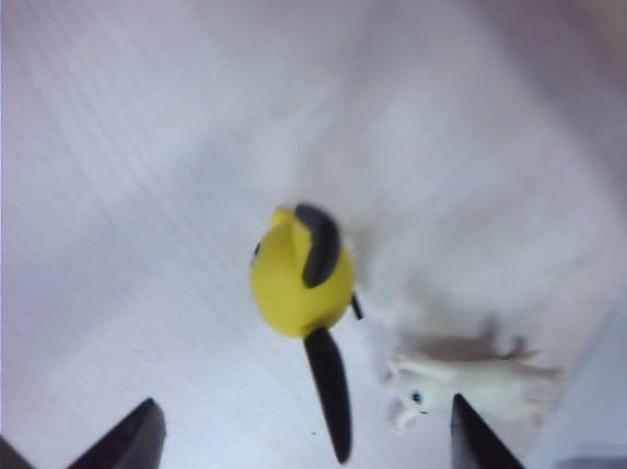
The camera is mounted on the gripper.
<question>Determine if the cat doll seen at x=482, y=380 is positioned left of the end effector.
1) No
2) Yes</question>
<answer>1)</answer>
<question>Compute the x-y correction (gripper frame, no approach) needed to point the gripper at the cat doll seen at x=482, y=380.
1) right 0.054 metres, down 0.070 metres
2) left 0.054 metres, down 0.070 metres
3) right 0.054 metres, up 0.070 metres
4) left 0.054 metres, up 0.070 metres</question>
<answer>1)</answer>
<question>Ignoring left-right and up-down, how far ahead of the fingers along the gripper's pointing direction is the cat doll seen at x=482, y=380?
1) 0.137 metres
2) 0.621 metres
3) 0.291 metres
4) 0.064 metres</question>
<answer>4)</answer>
